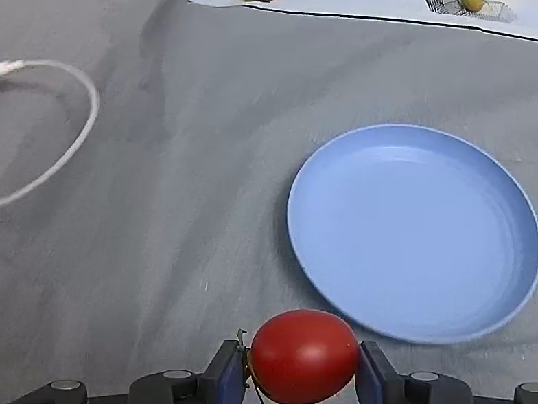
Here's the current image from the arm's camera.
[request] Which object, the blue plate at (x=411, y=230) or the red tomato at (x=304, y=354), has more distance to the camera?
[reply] That would be the blue plate.
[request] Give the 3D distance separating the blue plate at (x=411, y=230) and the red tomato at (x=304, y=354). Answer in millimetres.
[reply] Somewhere around 271 millimeters.
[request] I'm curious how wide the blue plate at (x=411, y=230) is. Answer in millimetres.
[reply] roughly 196 millimeters
